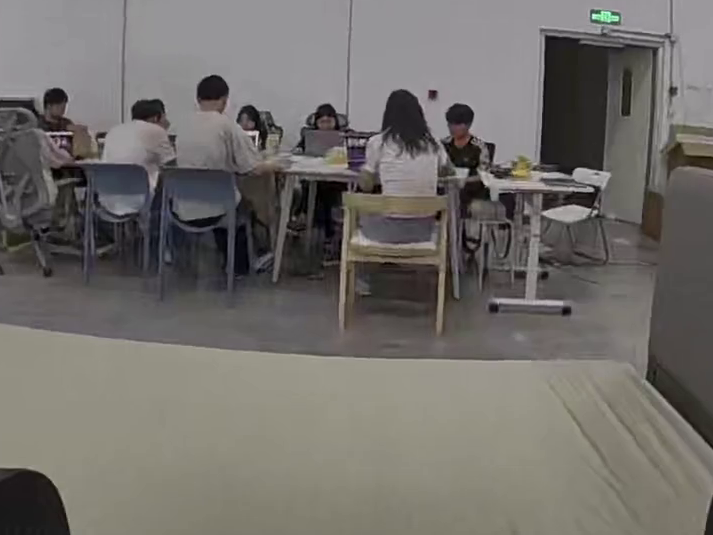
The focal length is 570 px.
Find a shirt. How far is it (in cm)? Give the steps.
Pixel: (209, 142)
Edge pixels: (177, 136), (255, 146)
Apparent size = √((255 - 177)² + (146 - 136)²) = 79 px
Actual size ≈ 46.0 cm
Depth = focal length · actual size / apparent size = 570 · 46.0 / 79 = 331.9 cm
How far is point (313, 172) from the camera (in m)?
3.525
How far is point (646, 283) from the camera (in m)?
3.932
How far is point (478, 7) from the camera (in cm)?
573.1
